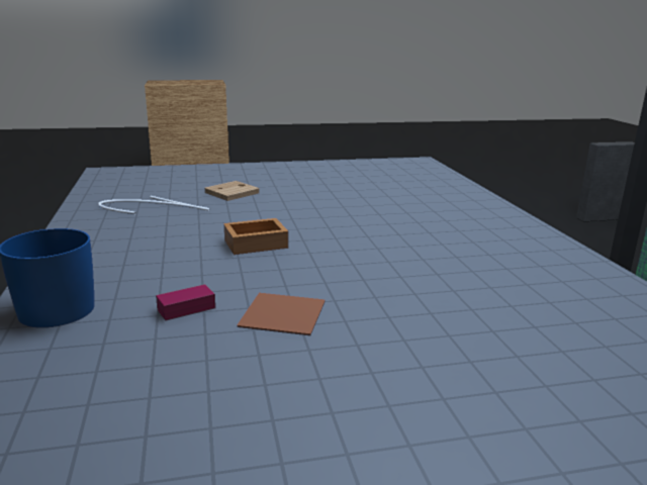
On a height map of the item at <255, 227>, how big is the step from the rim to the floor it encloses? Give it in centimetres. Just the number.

2.0

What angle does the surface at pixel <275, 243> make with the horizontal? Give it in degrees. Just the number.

90

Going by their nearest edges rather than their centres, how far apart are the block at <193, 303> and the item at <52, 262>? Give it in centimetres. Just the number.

7.1

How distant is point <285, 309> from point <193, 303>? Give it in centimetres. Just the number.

10.4

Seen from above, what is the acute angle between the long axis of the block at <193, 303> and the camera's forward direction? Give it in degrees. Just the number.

57

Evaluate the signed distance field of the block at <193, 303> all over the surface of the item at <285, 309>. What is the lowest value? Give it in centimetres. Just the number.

3.8

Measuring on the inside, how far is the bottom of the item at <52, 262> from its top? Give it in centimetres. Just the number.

7.8

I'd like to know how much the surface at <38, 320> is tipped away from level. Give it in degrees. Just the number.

84

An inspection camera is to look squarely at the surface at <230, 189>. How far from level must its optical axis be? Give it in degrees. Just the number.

89

